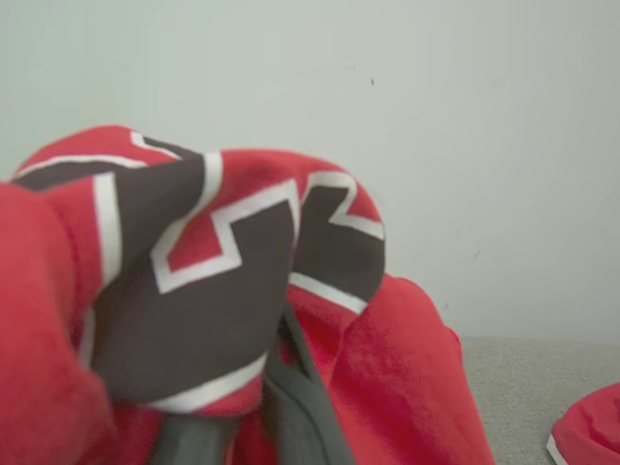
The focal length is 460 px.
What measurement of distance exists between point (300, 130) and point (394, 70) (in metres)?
0.147

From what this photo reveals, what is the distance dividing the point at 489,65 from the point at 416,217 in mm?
220

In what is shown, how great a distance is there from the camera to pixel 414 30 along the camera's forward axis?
632mm

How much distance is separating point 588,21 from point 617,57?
0.199 ft

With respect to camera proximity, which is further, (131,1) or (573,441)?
(131,1)

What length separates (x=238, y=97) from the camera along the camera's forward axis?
2.206 feet

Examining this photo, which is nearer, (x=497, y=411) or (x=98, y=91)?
(x=497, y=411)

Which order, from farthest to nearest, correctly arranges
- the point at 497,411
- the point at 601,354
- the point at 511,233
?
1. the point at 511,233
2. the point at 601,354
3. the point at 497,411

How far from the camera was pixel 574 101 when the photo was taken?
2.119 ft

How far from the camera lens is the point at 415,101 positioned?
66.0cm

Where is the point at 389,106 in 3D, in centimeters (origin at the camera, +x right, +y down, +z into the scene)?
(10.7, -17.3, 66.4)

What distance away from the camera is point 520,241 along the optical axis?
71.2 centimetres

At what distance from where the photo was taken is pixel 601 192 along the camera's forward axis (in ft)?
2.233

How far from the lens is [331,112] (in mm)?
671

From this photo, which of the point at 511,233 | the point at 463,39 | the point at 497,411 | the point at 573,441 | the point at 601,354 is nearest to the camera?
the point at 573,441

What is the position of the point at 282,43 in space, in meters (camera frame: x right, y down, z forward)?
(-0.041, -0.257, 0.648)

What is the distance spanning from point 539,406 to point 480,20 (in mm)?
478

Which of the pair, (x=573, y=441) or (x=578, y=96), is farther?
(x=578, y=96)

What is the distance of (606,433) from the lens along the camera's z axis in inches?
11.96

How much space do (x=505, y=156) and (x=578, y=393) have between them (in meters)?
0.372

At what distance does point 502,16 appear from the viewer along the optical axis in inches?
24.43

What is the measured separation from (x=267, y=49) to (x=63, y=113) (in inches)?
13.20

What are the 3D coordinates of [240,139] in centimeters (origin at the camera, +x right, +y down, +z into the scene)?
(-10.6, -13.9, 69.2)
